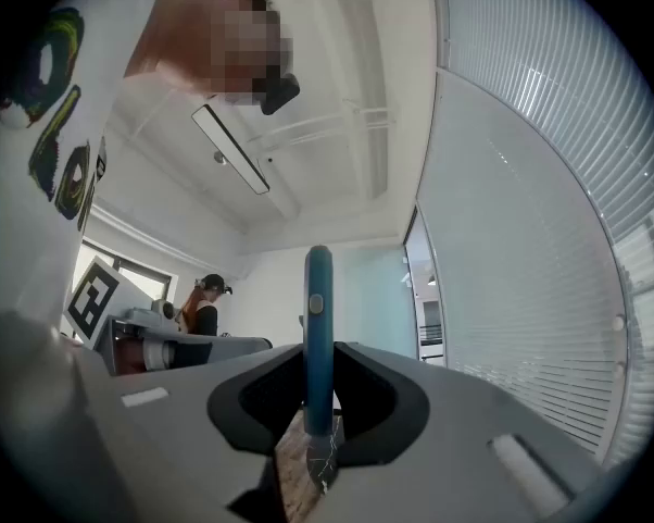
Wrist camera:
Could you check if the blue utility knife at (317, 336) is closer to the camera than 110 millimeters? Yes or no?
yes

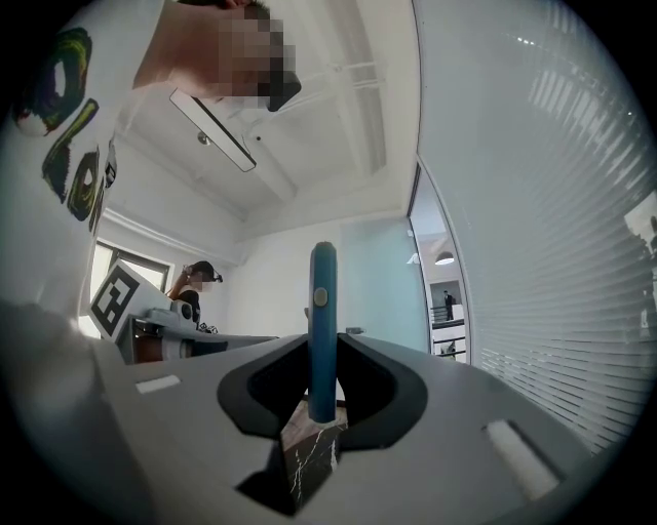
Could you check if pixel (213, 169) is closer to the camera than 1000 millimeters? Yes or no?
no

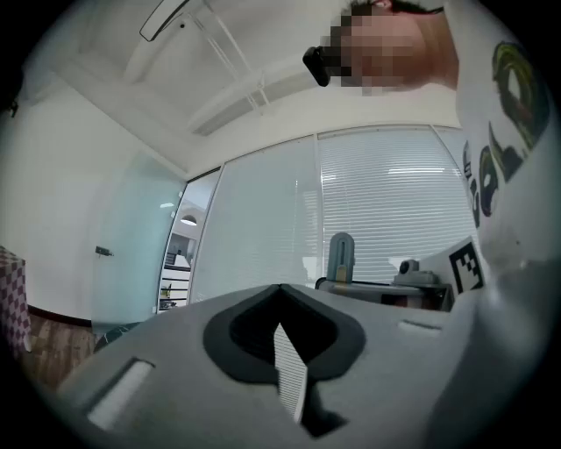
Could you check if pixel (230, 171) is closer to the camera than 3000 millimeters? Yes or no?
yes

